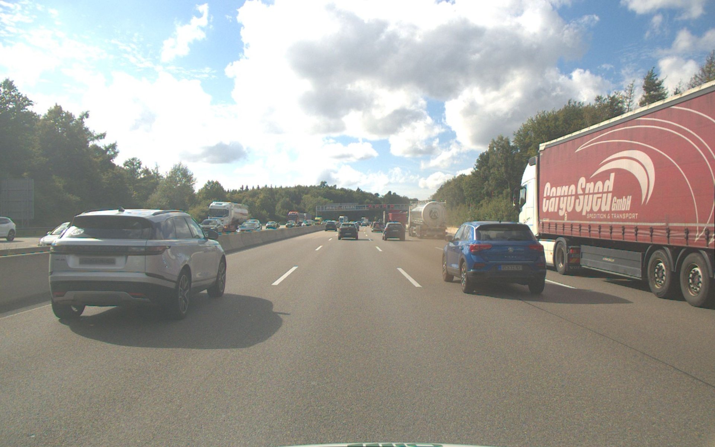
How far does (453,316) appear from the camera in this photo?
390 inches

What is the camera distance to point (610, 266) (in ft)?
49.5

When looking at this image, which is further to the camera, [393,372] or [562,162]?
[562,162]

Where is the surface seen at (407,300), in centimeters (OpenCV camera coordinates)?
(87, 153, 1193)

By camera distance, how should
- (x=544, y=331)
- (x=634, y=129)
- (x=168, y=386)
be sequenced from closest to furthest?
(x=168, y=386)
(x=544, y=331)
(x=634, y=129)

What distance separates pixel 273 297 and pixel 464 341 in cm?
525

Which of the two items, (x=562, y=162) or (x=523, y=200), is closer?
(x=562, y=162)

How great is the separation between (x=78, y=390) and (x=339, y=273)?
12.2 metres

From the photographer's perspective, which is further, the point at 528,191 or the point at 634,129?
the point at 528,191

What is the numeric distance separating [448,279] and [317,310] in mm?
6630

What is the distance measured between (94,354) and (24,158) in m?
77.6

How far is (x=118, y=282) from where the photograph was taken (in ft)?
23.2

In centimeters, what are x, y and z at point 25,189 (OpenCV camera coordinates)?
(-3256, -278, 5795)

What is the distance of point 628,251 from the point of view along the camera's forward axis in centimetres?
1521

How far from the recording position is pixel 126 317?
24.0 ft

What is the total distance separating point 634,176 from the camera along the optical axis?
45.4 ft

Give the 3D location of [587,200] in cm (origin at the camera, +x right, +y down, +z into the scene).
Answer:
(619, -52, 1660)

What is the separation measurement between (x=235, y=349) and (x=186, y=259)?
8.13ft

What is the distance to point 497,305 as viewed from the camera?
11.3 metres

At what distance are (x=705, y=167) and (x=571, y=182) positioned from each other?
6.76 meters

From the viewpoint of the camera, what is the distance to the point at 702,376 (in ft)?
20.0

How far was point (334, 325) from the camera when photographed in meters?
9.03

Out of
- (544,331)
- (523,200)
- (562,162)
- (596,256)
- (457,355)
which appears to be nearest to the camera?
(457,355)
